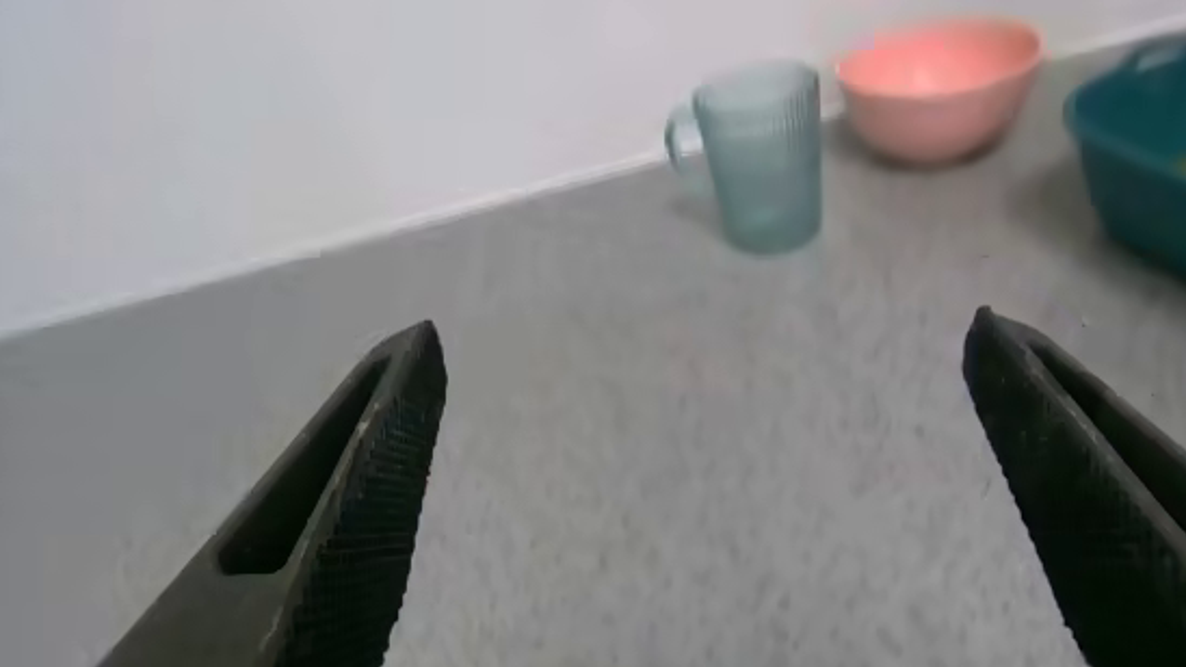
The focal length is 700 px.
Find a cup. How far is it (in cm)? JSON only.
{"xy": [745, 139], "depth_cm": 44.8}
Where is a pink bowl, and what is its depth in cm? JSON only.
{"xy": [918, 74], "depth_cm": 57.5}
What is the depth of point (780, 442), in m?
0.372
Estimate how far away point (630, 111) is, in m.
0.650
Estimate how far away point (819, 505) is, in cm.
33.6
